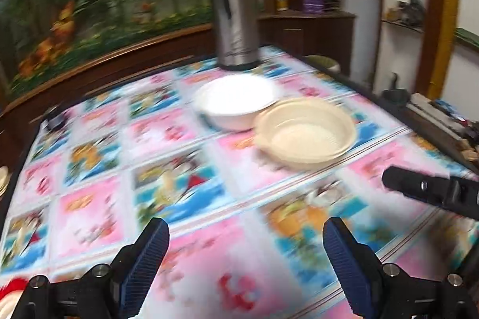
will need to grip the cream plastic bowl at column 305, row 132, how wide is it
A) 8.8 cm
B) 14.3 cm

B

Using depth, how far is the picture-printed tablecloth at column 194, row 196 from the steel vacuum flask at column 232, row 14?
A) 28.1 cm
B) 44.3 cm
C) 17.8 cm

B

Which is at less depth: the picture-printed tablecloth or the cream plastic bowl at column 305, row 132?
A) the cream plastic bowl
B) the picture-printed tablecloth

B

